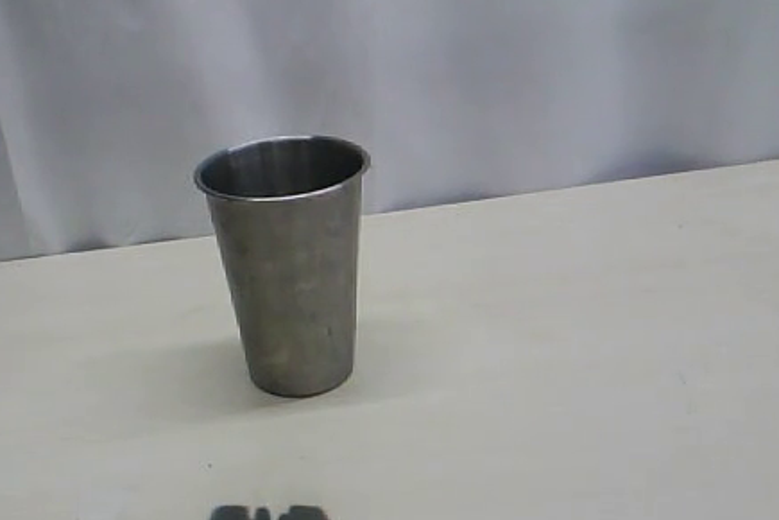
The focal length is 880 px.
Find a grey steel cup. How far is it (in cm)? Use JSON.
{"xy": [307, 343], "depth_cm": 46.6}
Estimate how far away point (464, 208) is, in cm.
67.5
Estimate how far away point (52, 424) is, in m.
0.49
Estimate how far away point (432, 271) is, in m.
0.59
